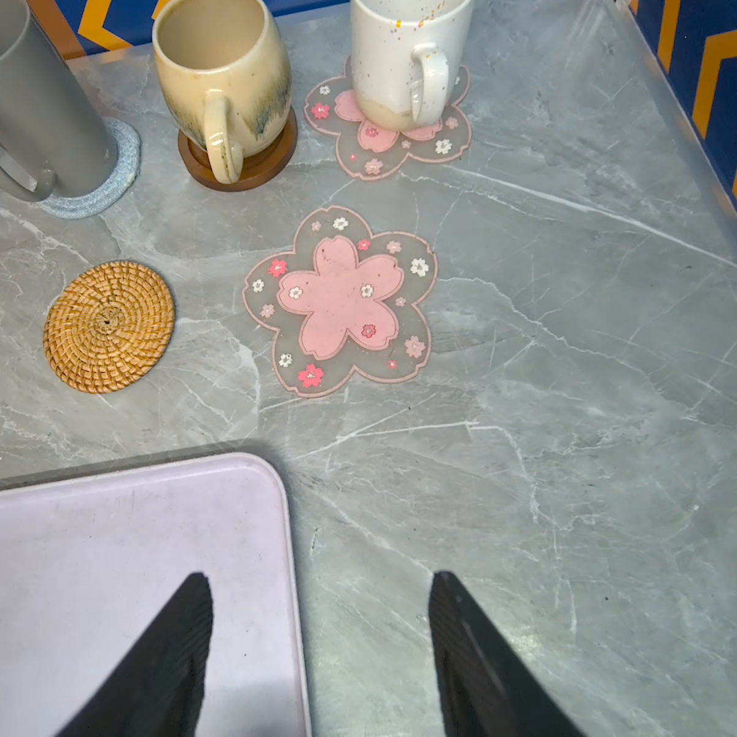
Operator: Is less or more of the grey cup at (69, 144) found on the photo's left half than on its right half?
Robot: more
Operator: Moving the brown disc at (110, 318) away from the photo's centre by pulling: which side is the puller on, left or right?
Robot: left
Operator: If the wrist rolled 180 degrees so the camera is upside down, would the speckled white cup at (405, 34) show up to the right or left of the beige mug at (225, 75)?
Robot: left
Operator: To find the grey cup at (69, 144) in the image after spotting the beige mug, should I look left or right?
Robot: left
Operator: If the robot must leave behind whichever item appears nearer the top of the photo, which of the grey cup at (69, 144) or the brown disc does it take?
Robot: the brown disc
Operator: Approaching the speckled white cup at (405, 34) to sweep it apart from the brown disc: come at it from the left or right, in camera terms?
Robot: left
